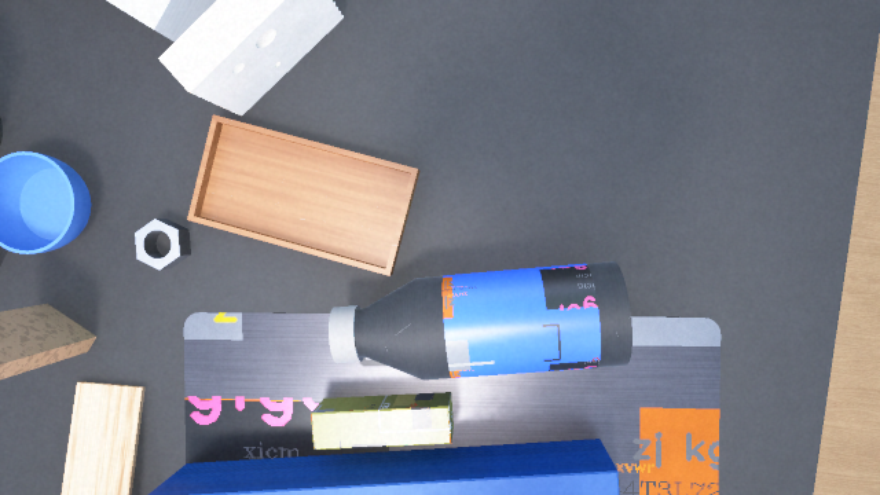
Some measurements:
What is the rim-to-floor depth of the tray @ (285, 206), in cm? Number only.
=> 0.8
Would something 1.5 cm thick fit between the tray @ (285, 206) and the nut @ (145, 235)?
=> No.
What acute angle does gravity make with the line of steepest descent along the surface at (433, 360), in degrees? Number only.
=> 61
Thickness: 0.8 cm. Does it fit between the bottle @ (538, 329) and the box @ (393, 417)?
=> Yes.
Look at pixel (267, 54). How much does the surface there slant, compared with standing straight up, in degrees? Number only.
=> 1
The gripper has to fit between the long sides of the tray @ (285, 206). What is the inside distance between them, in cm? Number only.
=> 5.6
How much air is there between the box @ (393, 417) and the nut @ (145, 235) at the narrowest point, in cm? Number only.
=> 11.6
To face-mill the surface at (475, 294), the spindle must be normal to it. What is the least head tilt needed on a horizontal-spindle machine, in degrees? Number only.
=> 48
